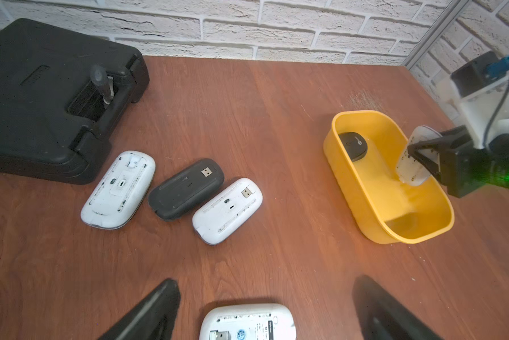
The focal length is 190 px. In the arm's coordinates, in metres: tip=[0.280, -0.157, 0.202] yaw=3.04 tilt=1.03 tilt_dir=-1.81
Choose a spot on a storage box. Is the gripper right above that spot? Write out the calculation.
Storage box: pixel (348, 181)
Spot straight below the gripper: (237, 291)
Error right in the picture ≈ 0.177 m
Error up in the picture ≈ 0.156 m
Picture right, in the arm's axes = (cos(yaw), sin(yaw)) = (cos(3.04), sin(3.04)) = (-0.995, 0.101)
Picture up, in the arm's axes = (-sin(yaw), cos(yaw)) = (-0.101, -0.995)
Move = error right × picture right + error up × picture up = 0.177 × (-0.995, 0.101) + 0.156 × (-0.101, -0.995) = (-0.192, -0.137) m
Target = tip + move = (0.280, -0.157) + (-0.192, -0.137) = (0.088, -0.294) m
Length of the move = √((-0.192)² + (-0.137)²) = 0.236 m
Lined up (within 0.02 m)? 0.236 ≥ 0.02, so no
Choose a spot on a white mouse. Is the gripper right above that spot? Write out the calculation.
White mouse: pixel (412, 157)
Spot straight below the gripper: (237, 291)
Error right in the picture ≈ 0.281 m
Error up in the picture ≈ 0.188 m
Picture right, in the arm's axes = (cos(yaw), sin(yaw)) = (cos(3.04), sin(3.04)) = (-0.995, 0.101)
Picture up, in the arm's axes = (-sin(yaw), cos(yaw)) = (-0.101, -0.995)
Move = error right × picture right + error up × picture up = 0.281 × (-0.995, 0.101) + 0.188 × (-0.101, -0.995) = (-0.299, -0.159) m
Target = tip + move = (0.280, -0.157) + (-0.299, -0.159) = (-0.019, -0.316) m
Length of the move = √((-0.299)² + (-0.159)²) = 0.339 m
Lined up (within 0.02 m)? 0.339 ≥ 0.02, so no
